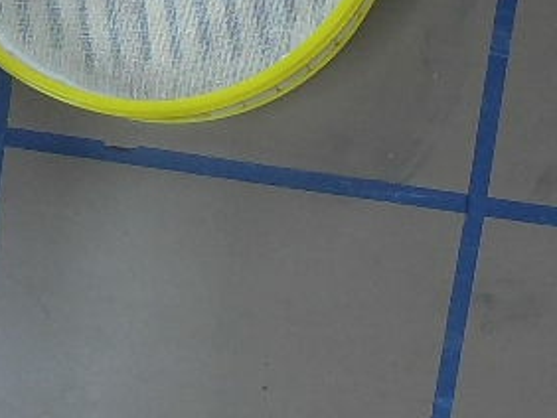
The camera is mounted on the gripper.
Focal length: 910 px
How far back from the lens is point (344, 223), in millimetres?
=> 463 millimetres
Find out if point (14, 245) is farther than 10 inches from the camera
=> yes
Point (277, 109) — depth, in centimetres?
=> 46.0 centimetres
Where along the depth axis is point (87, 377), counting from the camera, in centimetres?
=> 47.7 centimetres
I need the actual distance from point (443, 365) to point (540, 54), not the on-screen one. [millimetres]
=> 167 millimetres
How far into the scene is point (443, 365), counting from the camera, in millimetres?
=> 466 millimetres
